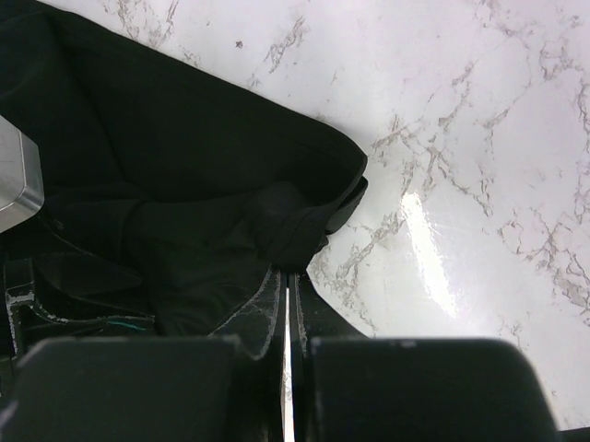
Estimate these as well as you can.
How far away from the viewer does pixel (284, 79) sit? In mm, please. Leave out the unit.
242
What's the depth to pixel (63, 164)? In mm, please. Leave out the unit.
267
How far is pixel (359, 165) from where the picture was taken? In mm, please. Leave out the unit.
230
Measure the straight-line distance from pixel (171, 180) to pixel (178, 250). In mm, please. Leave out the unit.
51
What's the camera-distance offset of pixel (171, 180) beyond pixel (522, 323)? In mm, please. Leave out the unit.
34
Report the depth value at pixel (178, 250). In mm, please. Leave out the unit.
257
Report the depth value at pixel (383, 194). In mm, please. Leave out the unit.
237
